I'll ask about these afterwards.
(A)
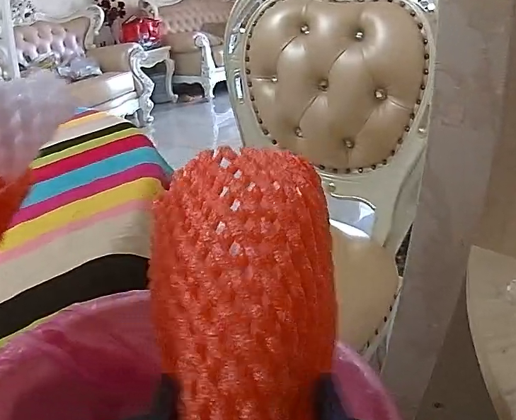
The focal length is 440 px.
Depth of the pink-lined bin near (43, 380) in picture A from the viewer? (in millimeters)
It's 227 mm away.
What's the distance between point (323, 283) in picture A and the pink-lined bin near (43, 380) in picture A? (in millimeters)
I get 200 mm.
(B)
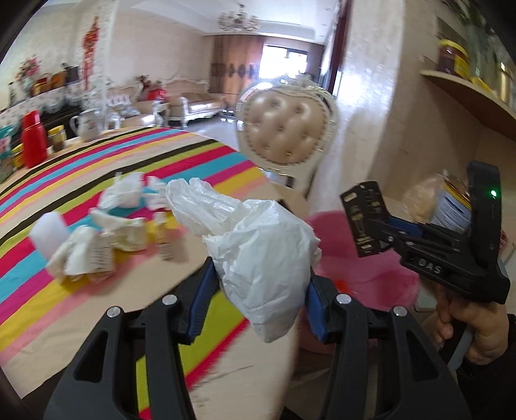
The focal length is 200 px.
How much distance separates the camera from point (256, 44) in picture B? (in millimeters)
I'd say 3851 mm.
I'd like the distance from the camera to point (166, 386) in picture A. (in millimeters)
Roughly 101 mm.
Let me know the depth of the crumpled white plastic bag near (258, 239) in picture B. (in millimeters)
It's about 96 mm away.
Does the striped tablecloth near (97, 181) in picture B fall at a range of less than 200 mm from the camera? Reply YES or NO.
NO
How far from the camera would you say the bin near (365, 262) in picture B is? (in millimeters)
The bin near (365, 262) in picture B sits about 401 mm away.
